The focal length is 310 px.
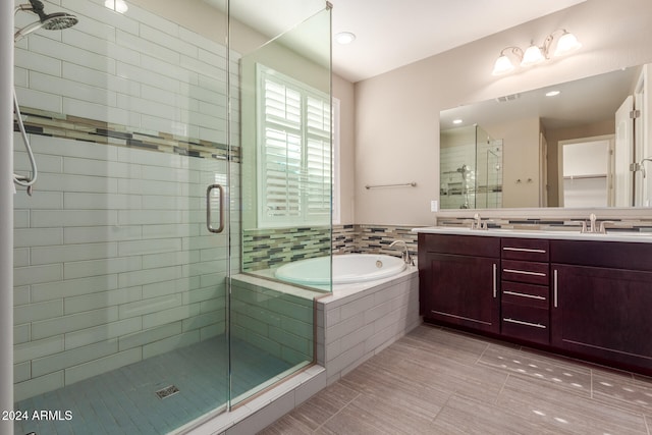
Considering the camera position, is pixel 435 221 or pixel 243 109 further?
pixel 435 221

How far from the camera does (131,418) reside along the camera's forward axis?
4.72ft

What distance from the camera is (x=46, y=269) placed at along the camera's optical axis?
1.60 metres

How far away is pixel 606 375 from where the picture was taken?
6.20ft

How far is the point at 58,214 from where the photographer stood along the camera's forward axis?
1625 mm

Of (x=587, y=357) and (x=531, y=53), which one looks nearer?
(x=587, y=357)

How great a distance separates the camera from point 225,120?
84.7 inches

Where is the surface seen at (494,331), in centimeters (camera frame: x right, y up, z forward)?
(126, -86, 233)

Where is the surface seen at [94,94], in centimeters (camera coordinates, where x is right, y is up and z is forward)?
(-129, 68, 173)

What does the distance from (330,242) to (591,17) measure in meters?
2.54

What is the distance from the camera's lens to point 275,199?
2.26m

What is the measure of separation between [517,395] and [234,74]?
2674 millimetres

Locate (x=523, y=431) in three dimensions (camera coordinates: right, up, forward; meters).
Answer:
(0.91, -0.99, 1.43)

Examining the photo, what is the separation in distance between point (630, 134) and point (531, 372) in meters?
1.79

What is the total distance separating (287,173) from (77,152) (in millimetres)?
1212

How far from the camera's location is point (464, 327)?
8.39 ft

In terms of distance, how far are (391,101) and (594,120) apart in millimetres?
1781

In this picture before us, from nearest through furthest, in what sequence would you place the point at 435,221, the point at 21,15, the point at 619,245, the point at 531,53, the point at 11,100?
the point at 11,100, the point at 21,15, the point at 619,245, the point at 531,53, the point at 435,221

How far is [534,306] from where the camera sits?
2.17 m

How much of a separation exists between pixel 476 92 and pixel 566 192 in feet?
3.82

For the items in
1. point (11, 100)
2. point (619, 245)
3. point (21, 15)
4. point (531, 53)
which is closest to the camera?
point (11, 100)

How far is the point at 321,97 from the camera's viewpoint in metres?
2.43

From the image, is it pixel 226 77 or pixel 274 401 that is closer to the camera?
pixel 274 401
